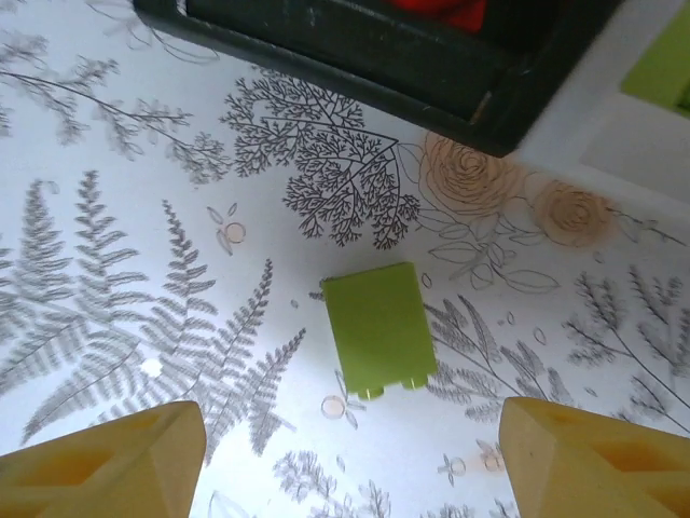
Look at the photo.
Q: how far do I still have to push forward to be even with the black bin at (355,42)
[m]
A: Estimated 0.059 meters.
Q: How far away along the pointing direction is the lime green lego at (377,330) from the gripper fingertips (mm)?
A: Still 47 millimeters.
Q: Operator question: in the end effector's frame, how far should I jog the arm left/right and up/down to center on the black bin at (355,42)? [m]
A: Move 0.001 meters right and 0.077 meters up.
